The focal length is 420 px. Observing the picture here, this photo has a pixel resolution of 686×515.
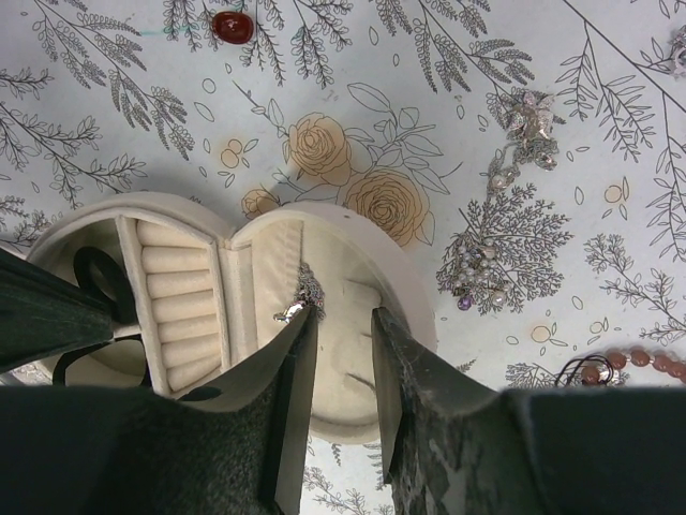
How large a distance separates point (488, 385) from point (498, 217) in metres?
0.09

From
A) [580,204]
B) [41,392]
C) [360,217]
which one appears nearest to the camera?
[41,392]

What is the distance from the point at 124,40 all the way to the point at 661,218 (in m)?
0.25

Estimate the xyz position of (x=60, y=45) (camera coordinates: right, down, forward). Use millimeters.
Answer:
(-129, -98, 187)

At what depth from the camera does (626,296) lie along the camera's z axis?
194 mm

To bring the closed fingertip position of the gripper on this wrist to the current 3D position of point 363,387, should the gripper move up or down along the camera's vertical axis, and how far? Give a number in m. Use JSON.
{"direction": "down", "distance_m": 0.033}

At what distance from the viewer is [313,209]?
15.6cm

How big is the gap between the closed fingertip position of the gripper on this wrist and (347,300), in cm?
1.4

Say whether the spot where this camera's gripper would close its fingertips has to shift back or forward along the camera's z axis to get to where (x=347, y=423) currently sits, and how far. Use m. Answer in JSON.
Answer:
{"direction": "forward", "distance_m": 0.031}

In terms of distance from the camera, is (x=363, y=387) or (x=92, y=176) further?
(x=92, y=176)

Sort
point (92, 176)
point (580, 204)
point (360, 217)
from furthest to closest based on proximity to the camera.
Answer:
point (92, 176) → point (580, 204) → point (360, 217)

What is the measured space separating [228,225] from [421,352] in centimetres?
12.7

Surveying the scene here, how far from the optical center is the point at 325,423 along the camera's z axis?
0.18m

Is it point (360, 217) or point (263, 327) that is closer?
point (360, 217)

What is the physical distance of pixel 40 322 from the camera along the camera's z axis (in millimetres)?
153

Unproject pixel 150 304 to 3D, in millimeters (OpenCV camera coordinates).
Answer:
(-87, 18, 185)

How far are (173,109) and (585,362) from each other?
0.23 m

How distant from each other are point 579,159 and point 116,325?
21.0cm

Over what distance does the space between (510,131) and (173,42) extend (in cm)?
15.1

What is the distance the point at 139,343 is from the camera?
0.20 meters

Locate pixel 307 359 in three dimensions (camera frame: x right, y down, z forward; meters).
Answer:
(-0.010, 0.023, 0.101)

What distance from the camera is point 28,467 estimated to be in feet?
0.10

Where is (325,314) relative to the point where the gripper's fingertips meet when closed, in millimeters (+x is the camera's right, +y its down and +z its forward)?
(-8, 3, 21)

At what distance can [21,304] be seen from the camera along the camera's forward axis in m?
0.15

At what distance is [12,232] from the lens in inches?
8.68

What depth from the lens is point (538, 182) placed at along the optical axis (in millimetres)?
183
